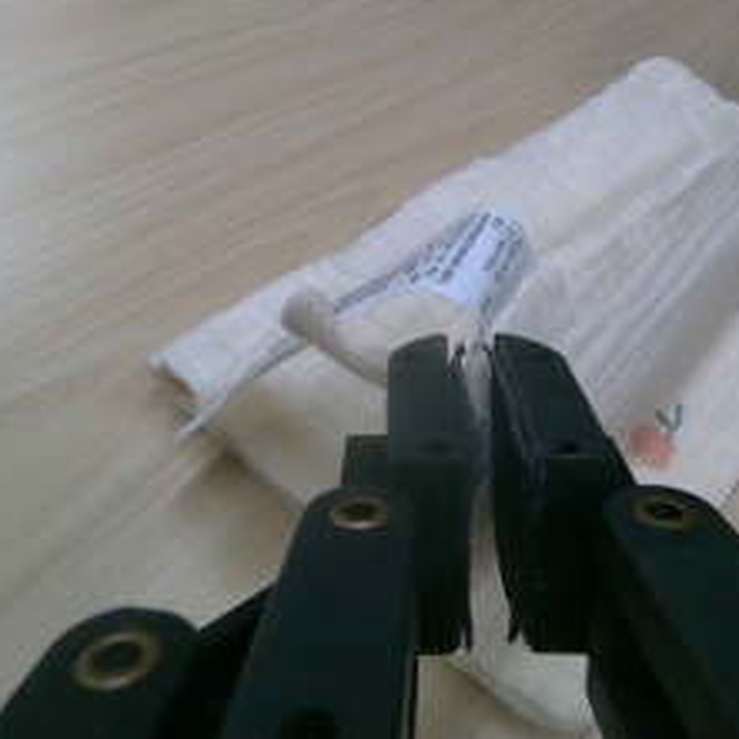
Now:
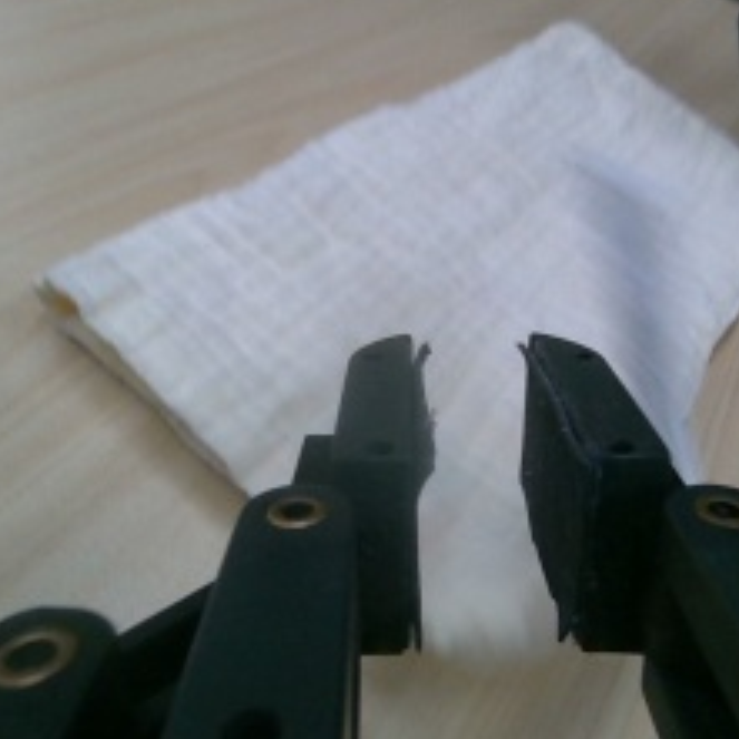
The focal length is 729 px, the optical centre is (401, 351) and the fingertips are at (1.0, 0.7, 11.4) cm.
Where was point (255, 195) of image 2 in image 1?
[357, 260]
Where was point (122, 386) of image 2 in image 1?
[236, 467]
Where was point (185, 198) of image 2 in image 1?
[288, 266]
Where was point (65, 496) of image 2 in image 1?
[178, 597]
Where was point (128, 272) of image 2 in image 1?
[236, 348]
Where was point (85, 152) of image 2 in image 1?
[189, 218]
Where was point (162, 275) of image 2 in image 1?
[269, 351]
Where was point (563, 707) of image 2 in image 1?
out of view
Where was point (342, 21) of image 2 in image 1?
[432, 67]
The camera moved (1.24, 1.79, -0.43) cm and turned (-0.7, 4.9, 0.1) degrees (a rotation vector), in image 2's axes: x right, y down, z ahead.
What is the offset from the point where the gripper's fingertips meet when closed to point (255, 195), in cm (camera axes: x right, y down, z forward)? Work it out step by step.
In image 1: (357, 260)
Lens distortion: small
With the camera's turn undone = (357, 260) rotated by (0.7, -4.9, -0.1) degrees = (294, 250)
Shift in y = 250 − 195 = 55 px
Pixels from centre = 250 − 351 = -101 px
Depth = (focal length × move down − pixels from centre × move ahead) / shift = (729 × 1.79 − (-101) × (-0.43)) / 55 = (1304.91 − 43.43) / 55 = 1261.48 / 55 = 22.9 cm
Right of the camera = (x − centre x) × depth / focal length = (255 − 401) × 22.9 / 729 = -4.6 cm
Down from the camera = (y − centre y) × depth / focal length = (195 − 351) × 22.9 / 729 = -4.9 cm
From the fingertips = (right, down, depth) − fingertips = (-4.6, -4.9, 22.9) − (1.0, 0.7, 11.4) = (-5.6, -5.6, 11.5) cm
Would the fingertips close on that exact spot? no
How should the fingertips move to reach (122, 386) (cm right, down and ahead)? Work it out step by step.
In image 1: (236, 467)
Lens distortion: small
With the camera's turn undone = (236, 467) rotated by (0.7, -4.9, -0.1) degrees = (170, 461)
Shift in y = 461 − 386 = 75 px
Pixels from centre = 461 − 351 = 110 px
Depth = (focal length × move down − pixels from centre × move ahead) / shift = (729 × 1.79 − 110 × (-0.43)) / 75 = (1304.91 − (-47.3)) / 75 = 1352.21 / 75 = 18.0 cm
Right of the camera = (x − centre x) × depth / focal length = (122 − 401) × 18.0 / 729 = -6.9 cm
Down from the camera = (y − centre y) × depth / focal length = (386 − 351) × 18.0 / 729 = 0.9 cm
From the fingertips = (right, down, depth) − fingertips = (-6.9, 0.9, 18.0) − (1.0, 0.7, 11.4) = (-7.9, 0.2, 6.6) cm
Would the fingertips close on that exact spot? no
